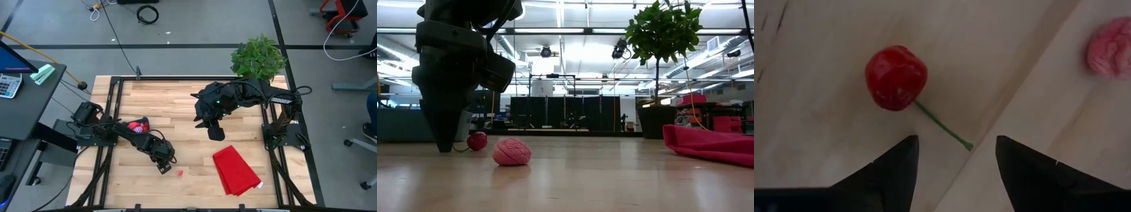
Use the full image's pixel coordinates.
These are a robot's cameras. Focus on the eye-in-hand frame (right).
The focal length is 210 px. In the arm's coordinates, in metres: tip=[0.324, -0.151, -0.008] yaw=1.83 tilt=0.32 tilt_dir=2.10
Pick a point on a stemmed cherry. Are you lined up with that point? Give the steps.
Stemmed cherry: at (896, 78)
Where the gripper would land: (954, 144)
Gap right in the picture: about -0.031 m
Gap up in the picture: about 0.038 m
Picture right, in the arm's axes = (cos(yaw), sin(yaw)) = (cos(1.83), sin(1.83)) = (-0.256, 0.967)
Picture up, in the arm's axes = (-sin(yaw), cos(yaw)) = (-0.967, -0.256)
Move = gap right * picture right + gap up * picture up = -0.031 * (-0.256, 0.967) + 0.038 * (-0.967, -0.256) = (-0.029, -0.040) m
Goal = tip + move = (0.324, -0.151) + (-0.029, -0.040) = (0.295, -0.191) m
Length of the move = sqrt((-0.029)^2 + (-0.040)^2) = 0.049 m
Lined up (within 0.02 m)? 0.049 >= 0.02, so no
